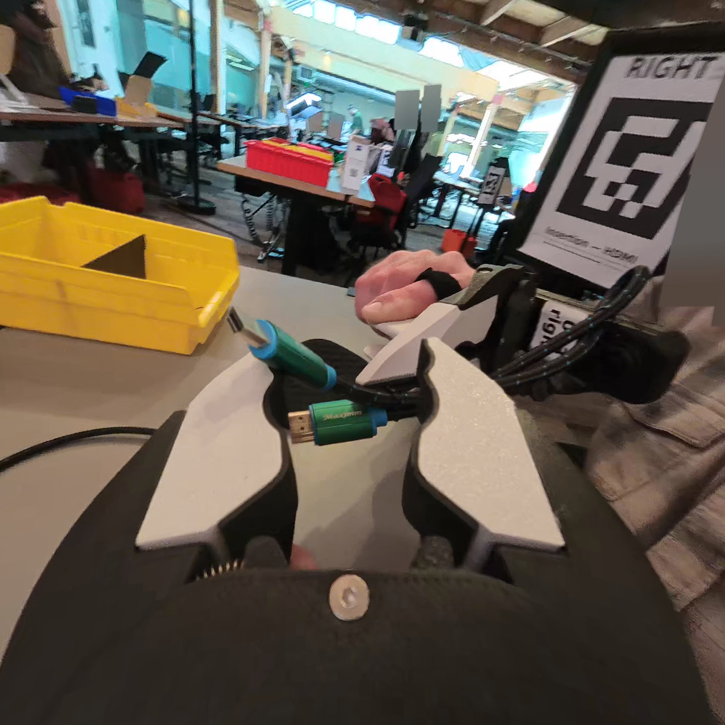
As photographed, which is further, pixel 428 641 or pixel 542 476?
pixel 542 476

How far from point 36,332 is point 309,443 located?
37.0 cm

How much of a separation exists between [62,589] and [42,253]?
0.650 meters

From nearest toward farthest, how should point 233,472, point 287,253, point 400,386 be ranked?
point 233,472 < point 400,386 < point 287,253

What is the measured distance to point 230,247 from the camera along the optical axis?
21.17 inches

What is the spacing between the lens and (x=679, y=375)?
294 millimetres

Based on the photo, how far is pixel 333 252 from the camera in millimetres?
2837

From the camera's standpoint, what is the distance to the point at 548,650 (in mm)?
44

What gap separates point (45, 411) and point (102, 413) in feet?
0.158

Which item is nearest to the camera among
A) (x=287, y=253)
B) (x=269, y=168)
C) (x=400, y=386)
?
(x=400, y=386)

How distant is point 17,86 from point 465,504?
3.678m

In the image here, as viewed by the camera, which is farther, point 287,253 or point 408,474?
point 287,253

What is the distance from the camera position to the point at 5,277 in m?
0.346

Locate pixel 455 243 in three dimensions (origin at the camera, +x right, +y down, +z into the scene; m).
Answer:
(1.224, -1.584, 4.462)

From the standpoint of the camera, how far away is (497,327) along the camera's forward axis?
20.8 cm

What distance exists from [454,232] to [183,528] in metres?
4.858

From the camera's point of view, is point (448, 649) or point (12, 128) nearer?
point (448, 649)

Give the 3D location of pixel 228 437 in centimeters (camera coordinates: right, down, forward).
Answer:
(-3.3, 1.8, 8.0)

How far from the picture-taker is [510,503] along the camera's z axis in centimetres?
6.7

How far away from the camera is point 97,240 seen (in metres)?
0.511

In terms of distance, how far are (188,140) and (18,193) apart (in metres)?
2.427

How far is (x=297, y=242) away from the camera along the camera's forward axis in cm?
178.4

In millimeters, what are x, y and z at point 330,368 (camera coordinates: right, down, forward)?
(-12, 2, 124)
